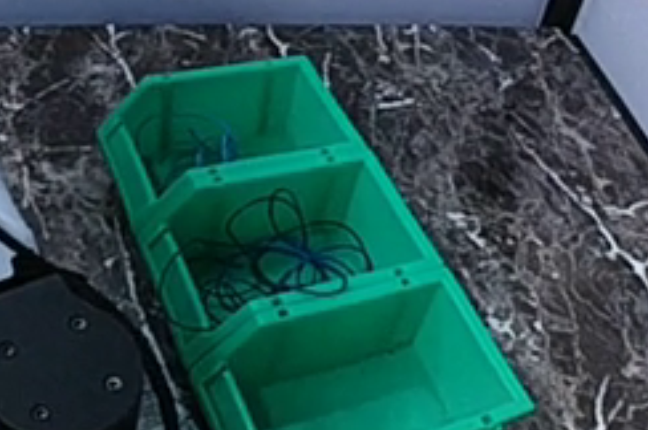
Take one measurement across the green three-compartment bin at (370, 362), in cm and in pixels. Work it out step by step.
Real span ≈ 18.4 cm
Edges: (172, 329), (419, 231)
Apparent span = sqrt((419 - 172)^2 + (329 - 231)^2) = 266 px
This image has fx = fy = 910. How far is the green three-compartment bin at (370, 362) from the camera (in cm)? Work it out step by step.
Distance = focal length * real span / apparent span = 910 * 18.4 / 266 = 62.9 cm
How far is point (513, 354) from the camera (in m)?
0.653
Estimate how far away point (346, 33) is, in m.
0.946
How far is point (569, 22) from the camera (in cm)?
105.0
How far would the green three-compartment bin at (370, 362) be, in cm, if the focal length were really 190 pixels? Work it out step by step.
Distance = focal length * real span / apparent span = 190 * 18.4 / 266 = 13.1 cm
